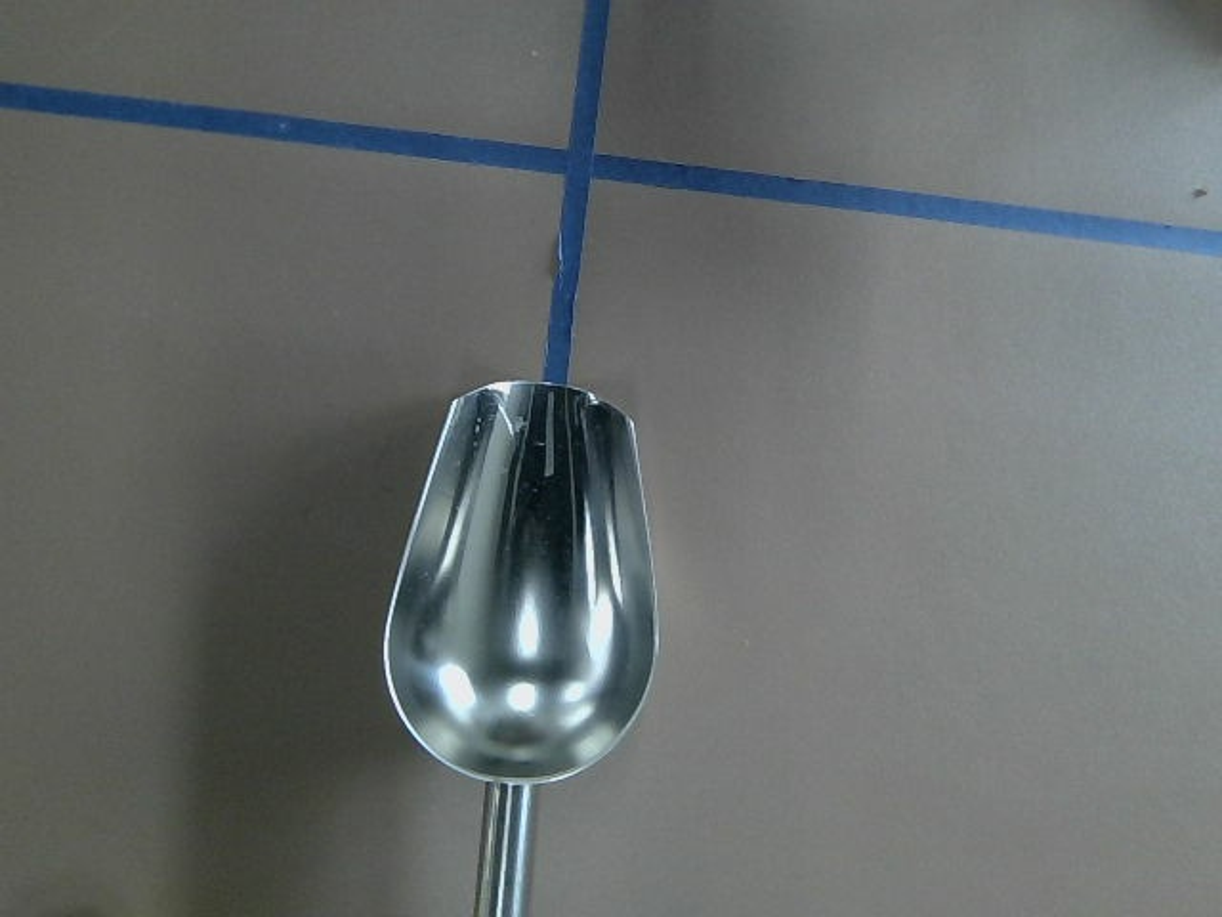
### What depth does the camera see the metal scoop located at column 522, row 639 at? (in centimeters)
32.4 centimetres.

